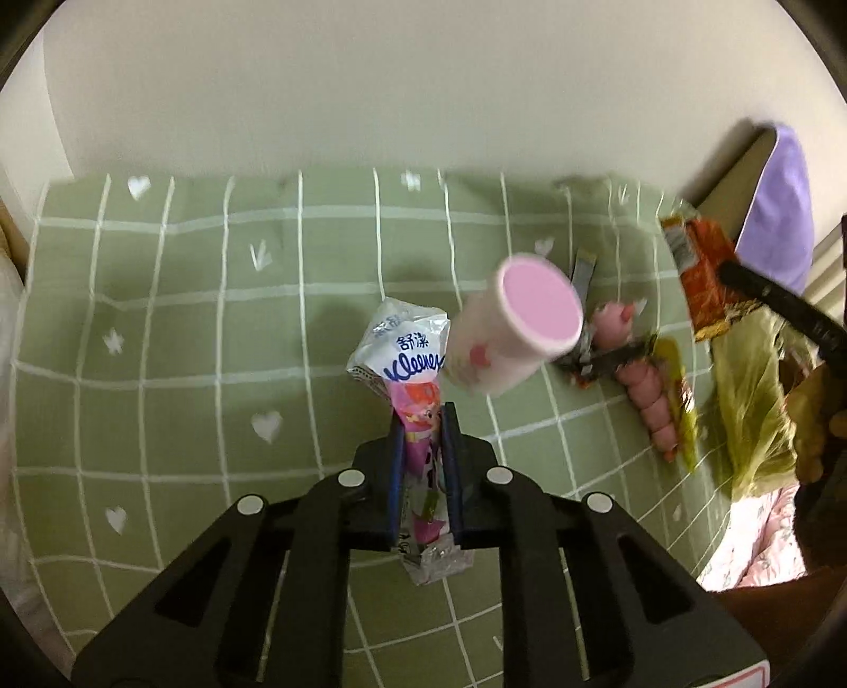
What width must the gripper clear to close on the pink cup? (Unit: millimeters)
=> approximately 49 millimeters
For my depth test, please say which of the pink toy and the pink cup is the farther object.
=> the pink toy
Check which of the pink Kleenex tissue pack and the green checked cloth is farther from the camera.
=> the green checked cloth
